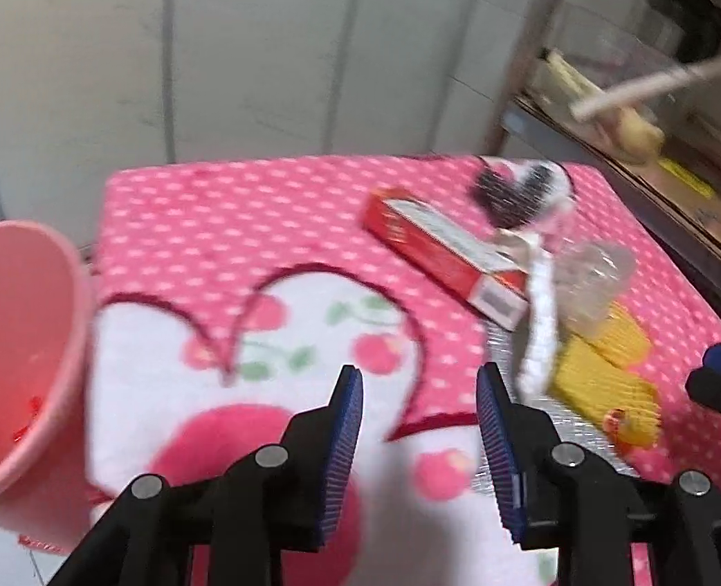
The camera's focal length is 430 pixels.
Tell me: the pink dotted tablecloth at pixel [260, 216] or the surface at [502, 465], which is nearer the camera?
the surface at [502, 465]
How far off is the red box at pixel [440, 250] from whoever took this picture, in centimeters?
~27.7 cm
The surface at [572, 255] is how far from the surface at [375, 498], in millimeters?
~203 mm
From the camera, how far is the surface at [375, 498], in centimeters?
~18.8 cm
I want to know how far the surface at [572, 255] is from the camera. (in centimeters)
~26.6 cm
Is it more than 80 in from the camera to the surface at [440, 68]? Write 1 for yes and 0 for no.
0
